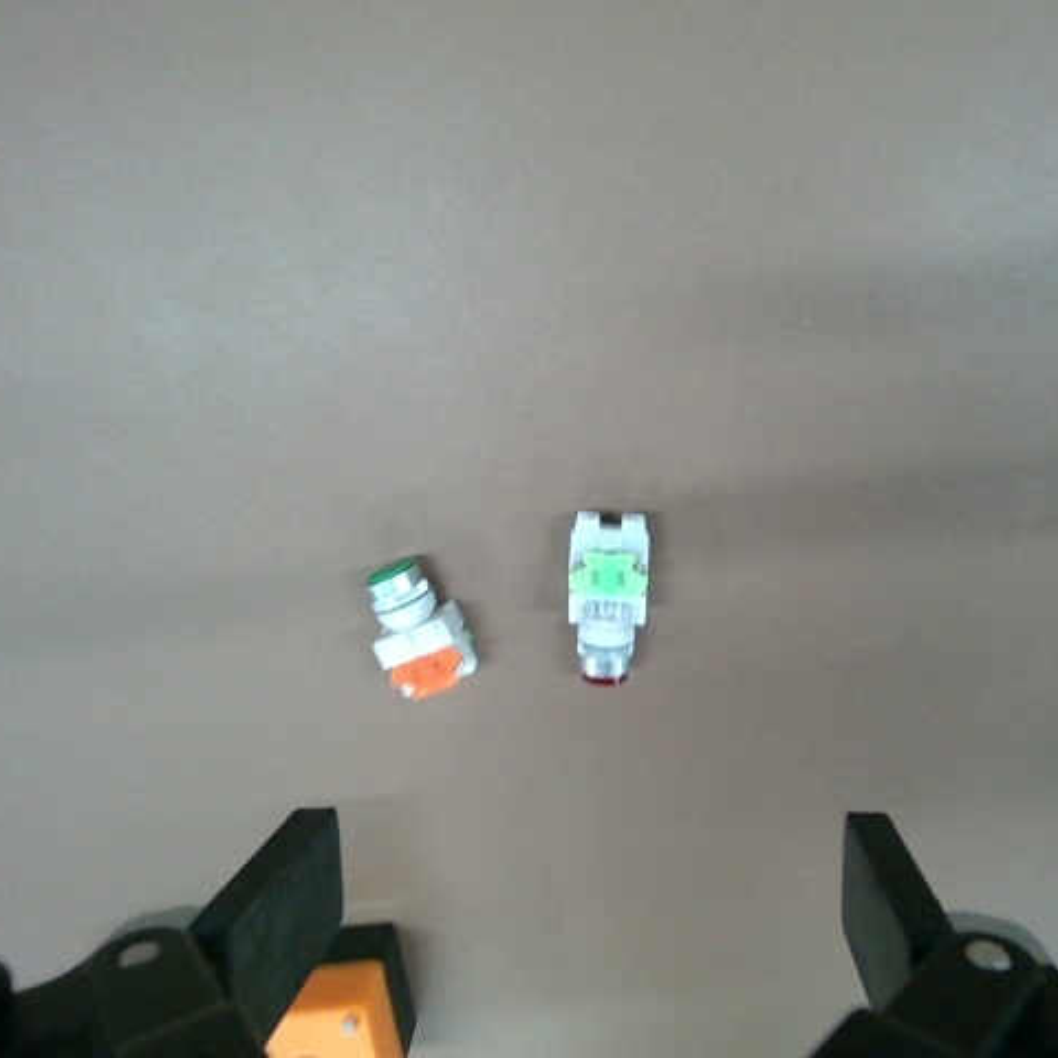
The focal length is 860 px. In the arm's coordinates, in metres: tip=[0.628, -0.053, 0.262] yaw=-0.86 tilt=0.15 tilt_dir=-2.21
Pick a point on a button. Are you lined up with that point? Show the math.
Button: pixel (609, 587)
Spot straight below the gripper: (606, 553)
Gap right in the picture ≈ 0.001 m
Gap up in the picture ≈ -0.016 m
Picture right, in the arm's axes = (cos(yaw), sin(yaw)) = (cos(-0.86), sin(-0.86)) = (0.652, -0.758)
Picture up, in the arm's axes = (-sin(yaw), cos(yaw)) = (0.758, 0.652)
Move = gap right × picture right + gap up × picture up = 0.001 × (0.652, -0.758) + (-0.016) × (0.758, 0.652) = (-0.011, -0.011) m
Target = tip + move = (0.628, -0.053) + (-0.011, -0.011) = (0.617, -0.064) m
Distance to move = √((-0.011)² + (-0.011)²) = 0.016 m
Lined up (within 0.02 m)? 0.016 < 0.02, so yes
